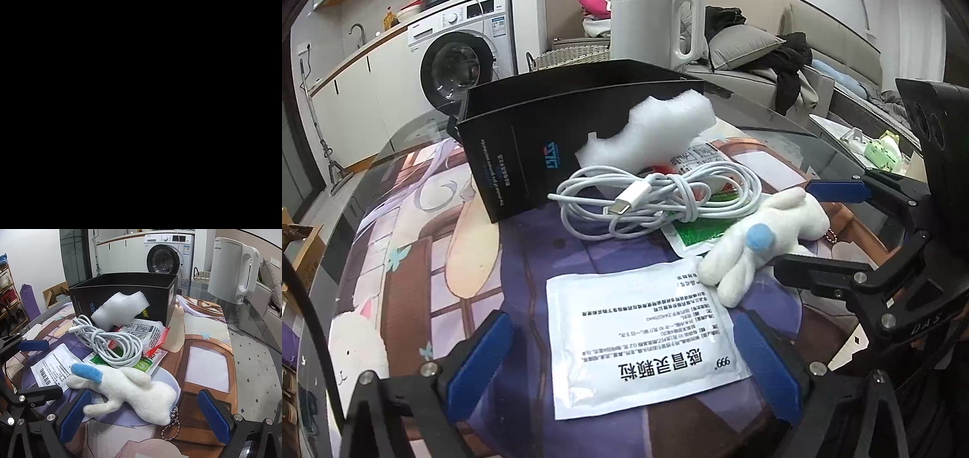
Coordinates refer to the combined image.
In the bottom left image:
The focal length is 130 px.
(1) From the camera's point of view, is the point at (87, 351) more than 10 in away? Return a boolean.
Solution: False
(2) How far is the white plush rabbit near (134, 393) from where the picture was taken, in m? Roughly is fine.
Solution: 0.10 m
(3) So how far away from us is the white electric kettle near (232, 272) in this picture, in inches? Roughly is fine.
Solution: 11 in
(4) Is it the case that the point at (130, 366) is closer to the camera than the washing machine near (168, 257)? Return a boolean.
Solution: True
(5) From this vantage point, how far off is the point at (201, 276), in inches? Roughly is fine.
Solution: 43 in
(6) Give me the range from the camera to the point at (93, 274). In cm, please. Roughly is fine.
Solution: 213 cm
